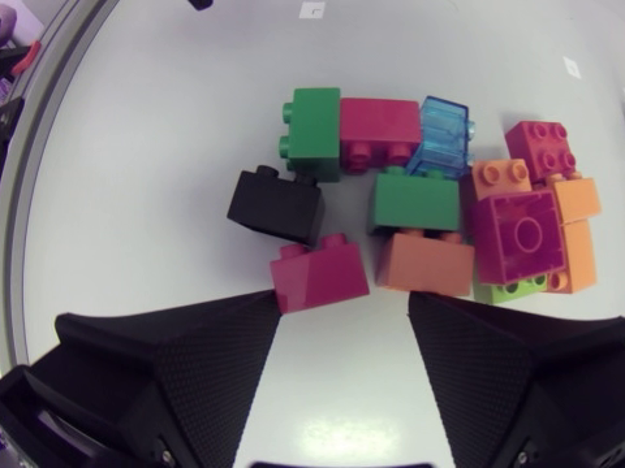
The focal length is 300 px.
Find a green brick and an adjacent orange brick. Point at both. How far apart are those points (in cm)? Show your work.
Green brick: pixel (310, 144), depth ≈ 10.7 cm
Adjacent orange brick: pixel (426, 264), depth ≈ 10.1 cm
Gap across the image ≈ 6.0 cm
Depth gap = 10.7 - 10.1 = 0.6 cm
Total distance = sqrt(gap across the image^2 + depth gap^2) = sqrt(6.0^2 + 0.6^2) = 6.0 cm
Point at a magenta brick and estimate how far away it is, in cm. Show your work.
Location: (318, 277)
Opposite edges: (274, 282), (361, 261)
Apparent size = sqrt((361 - 274)^2 + (282 - 261)^2) = 89 px
True size ≈ 3.1 cm
Distance from the camera = focal length * true size / apparent size = 300 * 3.1 / 89 = 10.4 cm
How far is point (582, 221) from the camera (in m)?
0.11
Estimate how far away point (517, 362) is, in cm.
4.7
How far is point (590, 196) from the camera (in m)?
0.11
